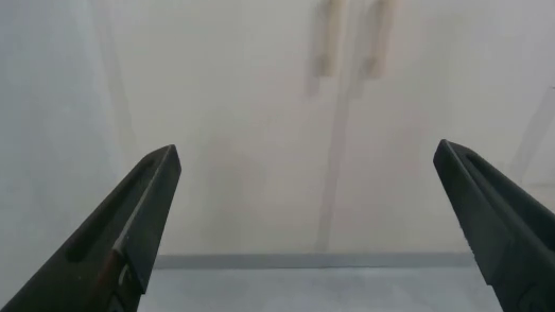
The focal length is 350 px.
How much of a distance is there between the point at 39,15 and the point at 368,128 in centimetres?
57.2

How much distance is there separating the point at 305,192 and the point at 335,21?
1.185ft

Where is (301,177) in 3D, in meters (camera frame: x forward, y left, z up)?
(0.755, -0.054, -0.048)

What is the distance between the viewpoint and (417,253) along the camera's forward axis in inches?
35.23

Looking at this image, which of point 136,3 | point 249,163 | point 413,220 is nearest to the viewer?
point 136,3

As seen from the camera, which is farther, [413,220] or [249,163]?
[413,220]

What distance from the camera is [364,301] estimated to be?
0.886 m

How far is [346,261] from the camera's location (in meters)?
0.954

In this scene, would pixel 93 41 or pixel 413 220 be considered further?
pixel 413 220

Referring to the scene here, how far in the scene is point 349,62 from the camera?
629mm

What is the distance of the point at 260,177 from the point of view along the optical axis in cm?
74.9

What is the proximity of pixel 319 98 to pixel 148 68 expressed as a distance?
1.030ft

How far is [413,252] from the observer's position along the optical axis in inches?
35.09

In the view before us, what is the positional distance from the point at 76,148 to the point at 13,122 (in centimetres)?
13.8

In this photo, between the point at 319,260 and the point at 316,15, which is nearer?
the point at 316,15

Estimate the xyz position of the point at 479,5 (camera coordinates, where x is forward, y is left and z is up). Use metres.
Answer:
(0.590, -0.343, 0.255)

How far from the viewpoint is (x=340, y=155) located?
72.9 cm

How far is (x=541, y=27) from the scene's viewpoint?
2.010 feet

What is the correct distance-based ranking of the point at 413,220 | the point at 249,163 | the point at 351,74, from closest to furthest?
1. the point at 351,74
2. the point at 249,163
3. the point at 413,220

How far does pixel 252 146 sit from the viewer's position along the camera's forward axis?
709 mm

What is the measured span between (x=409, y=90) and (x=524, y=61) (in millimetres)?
220

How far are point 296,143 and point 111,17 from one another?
39.2 cm

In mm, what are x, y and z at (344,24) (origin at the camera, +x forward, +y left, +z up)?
(597, -114, 222)
